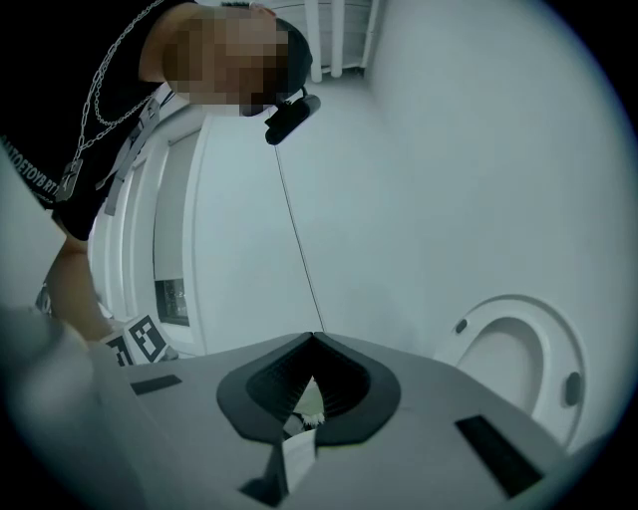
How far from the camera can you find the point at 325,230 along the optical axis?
2.620 ft

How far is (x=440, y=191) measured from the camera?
582 millimetres

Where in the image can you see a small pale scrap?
[299, 455]

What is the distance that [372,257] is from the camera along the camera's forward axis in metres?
0.78

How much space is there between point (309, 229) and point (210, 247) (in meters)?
0.62

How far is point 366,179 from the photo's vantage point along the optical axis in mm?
813

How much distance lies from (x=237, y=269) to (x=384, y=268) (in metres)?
0.81

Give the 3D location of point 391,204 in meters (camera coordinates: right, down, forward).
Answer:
(0.416, -0.297, 0.800)

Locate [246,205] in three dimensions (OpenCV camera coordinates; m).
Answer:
(-0.432, -0.299, 0.822)

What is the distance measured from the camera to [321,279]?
778 millimetres

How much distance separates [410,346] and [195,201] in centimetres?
165.5

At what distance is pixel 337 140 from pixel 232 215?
0.81m

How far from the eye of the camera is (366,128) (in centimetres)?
83.3

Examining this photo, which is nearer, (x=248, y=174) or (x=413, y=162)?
(x=413, y=162)

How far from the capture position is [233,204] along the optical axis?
825mm

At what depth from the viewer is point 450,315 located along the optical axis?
1.847 feet
